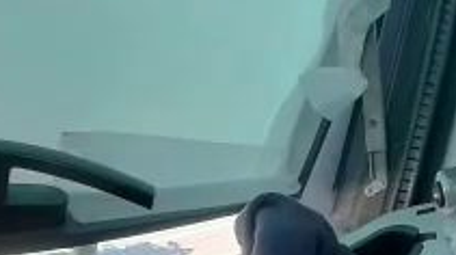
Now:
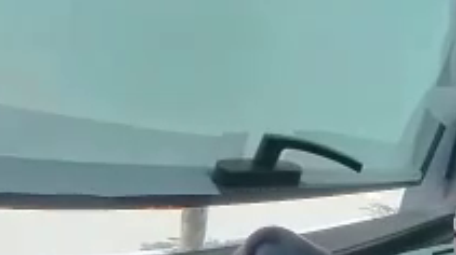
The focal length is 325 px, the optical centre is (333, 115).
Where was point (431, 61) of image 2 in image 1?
[309, 31]
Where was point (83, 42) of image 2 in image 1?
out of view
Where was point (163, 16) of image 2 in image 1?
out of view
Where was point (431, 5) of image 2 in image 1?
out of view
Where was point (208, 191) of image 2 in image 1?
out of view
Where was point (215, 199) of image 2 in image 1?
out of view
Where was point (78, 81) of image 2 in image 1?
out of view
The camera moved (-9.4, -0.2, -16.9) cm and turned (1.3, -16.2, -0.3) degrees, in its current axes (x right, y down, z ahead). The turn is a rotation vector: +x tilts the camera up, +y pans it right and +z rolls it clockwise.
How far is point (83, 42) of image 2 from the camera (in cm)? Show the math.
In image 1: out of view, so can't triangulate
Estimated depth ≈ 22.7 cm
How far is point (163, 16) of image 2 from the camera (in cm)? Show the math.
In image 1: out of view, so can't triangulate
Estimated depth ≈ 26.8 cm
